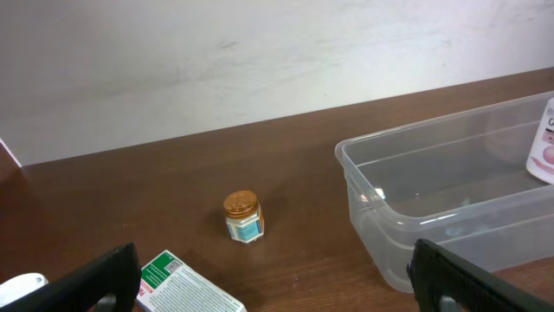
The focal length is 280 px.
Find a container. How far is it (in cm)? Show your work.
Location: (241, 204)
Opposite edges: (238, 191), (249, 242)
Span in pixels = √((249 - 238)² + (242 - 191)²) = 52 px
Actual span ≈ 6.1 cm
Distance = focal length × actual span / span in pixels = 280 × 6.1 / 52 = 32.8 cm
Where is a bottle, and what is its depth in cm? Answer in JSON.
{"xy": [541, 155], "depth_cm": 31.9}
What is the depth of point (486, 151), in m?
0.34
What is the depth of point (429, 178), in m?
0.34
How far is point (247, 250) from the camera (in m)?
0.33
